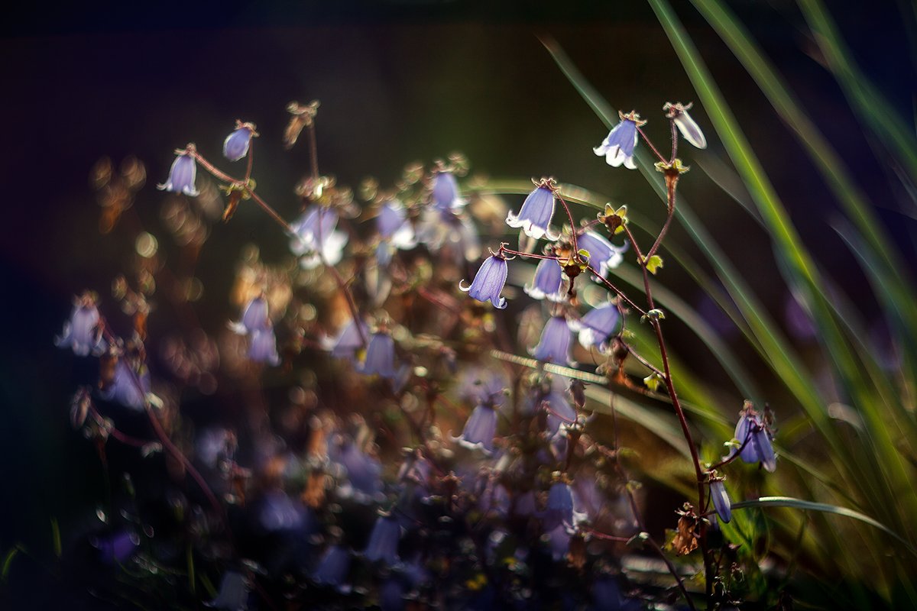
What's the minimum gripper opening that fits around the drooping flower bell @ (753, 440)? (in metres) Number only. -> 0.013
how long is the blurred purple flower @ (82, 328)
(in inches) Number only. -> 0.8
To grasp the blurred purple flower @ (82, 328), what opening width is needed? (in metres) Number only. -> 0.012
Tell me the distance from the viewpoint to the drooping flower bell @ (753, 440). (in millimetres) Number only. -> 298
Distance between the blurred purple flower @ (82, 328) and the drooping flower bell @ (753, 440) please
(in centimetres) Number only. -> 21.2
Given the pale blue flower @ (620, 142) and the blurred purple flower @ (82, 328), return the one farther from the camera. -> blurred purple flower
